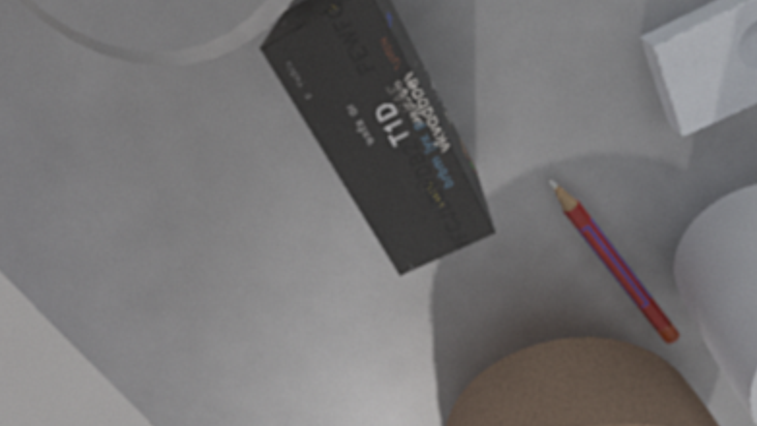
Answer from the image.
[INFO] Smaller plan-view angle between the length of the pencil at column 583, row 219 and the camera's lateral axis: 50 degrees
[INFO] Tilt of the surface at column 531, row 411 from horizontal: 89 degrees
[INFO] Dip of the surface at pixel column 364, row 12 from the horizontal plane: 1 degree
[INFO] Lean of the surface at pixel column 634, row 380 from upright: 2 degrees
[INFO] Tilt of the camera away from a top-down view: 27 degrees
